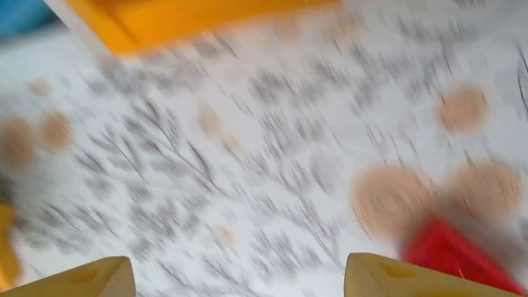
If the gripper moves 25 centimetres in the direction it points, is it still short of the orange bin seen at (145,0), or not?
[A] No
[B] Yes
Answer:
A
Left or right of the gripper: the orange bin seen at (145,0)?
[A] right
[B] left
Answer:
B
